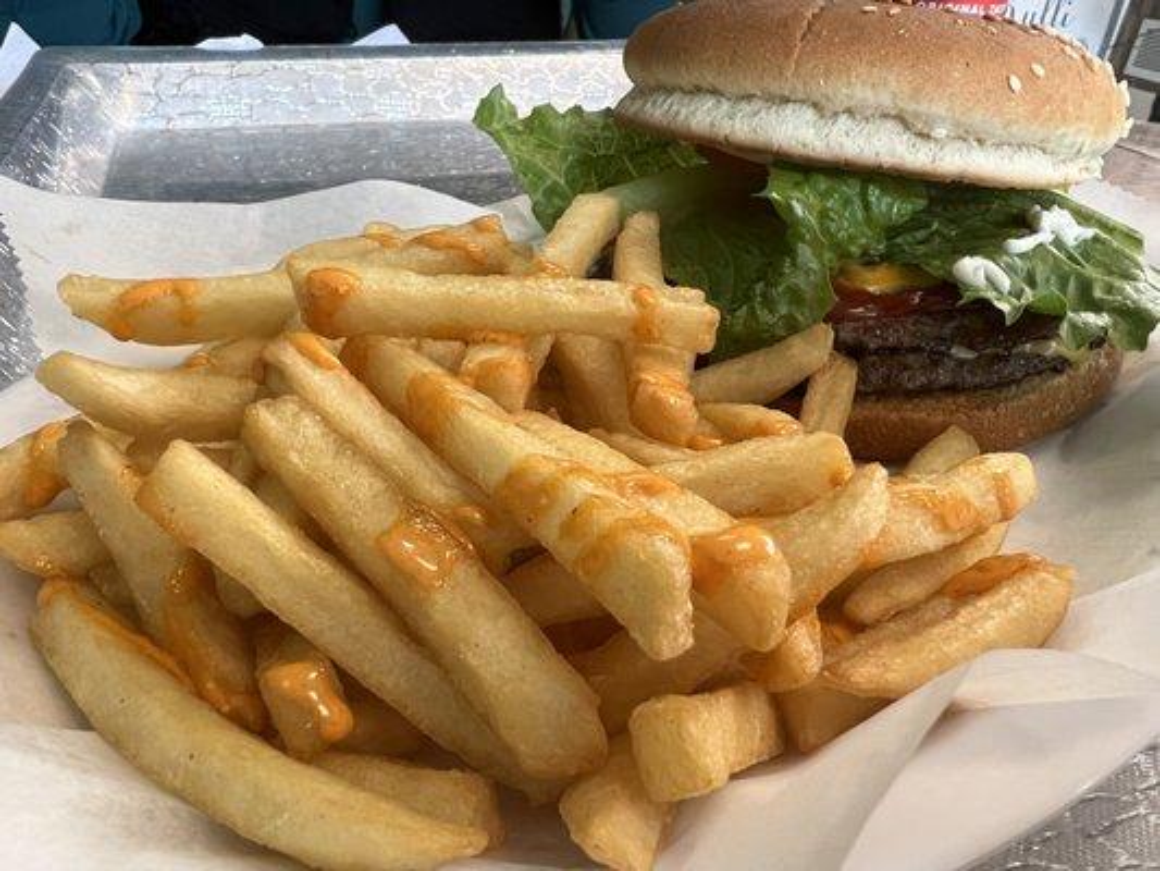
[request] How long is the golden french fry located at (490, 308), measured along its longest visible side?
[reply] 2.9 inches.
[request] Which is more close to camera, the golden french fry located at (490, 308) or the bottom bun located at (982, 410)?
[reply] The golden french fry.
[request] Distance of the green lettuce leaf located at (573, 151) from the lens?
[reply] 18.4 inches.
